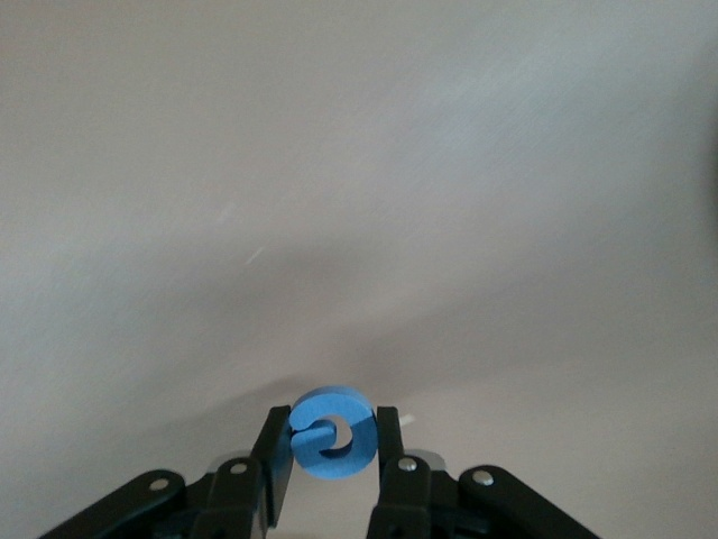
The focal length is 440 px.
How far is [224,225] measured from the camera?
18.2 cm

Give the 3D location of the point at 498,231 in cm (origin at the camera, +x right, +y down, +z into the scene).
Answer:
(6.0, -1.7, 19.0)

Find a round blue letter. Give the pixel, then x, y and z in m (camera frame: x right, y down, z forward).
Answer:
(334, 439), at (-0.009, 0.058, 0.148)

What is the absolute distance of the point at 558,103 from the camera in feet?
0.606

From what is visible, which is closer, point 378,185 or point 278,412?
point 278,412

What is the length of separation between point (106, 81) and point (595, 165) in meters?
0.208

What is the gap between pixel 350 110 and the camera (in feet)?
0.590

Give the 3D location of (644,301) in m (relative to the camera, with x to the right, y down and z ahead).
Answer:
(0.130, 0.014, 0.198)

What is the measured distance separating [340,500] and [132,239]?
0.148 metres

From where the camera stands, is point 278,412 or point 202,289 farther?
point 202,289

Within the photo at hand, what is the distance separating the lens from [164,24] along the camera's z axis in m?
0.171

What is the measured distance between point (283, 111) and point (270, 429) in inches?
4.83

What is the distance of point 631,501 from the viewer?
0.687 ft

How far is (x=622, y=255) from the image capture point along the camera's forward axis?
0.195 m

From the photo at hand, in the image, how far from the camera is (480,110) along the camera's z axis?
183 mm

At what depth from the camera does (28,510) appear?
7.53 inches

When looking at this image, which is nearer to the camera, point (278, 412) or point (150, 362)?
point (278, 412)

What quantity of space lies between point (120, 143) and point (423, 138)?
4.90 inches
